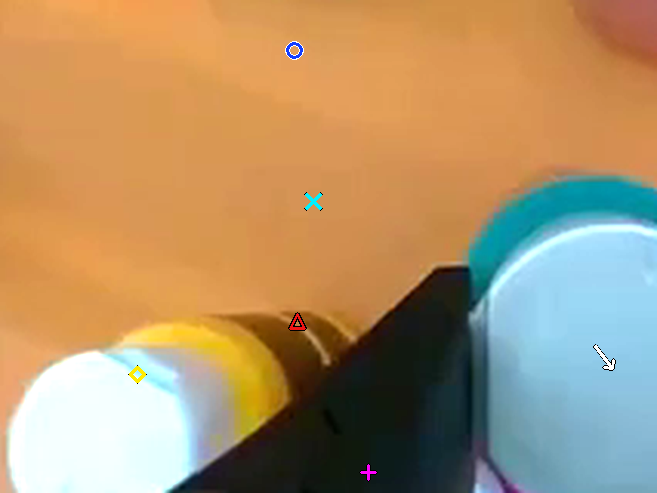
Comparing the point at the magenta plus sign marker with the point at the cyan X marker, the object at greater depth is the point at the cyan X marker.
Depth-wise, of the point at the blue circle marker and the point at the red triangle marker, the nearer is the point at the red triangle marker.
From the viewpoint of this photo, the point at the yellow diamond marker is 15.5 centimeters away.
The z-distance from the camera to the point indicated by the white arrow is 8.9 centimeters.
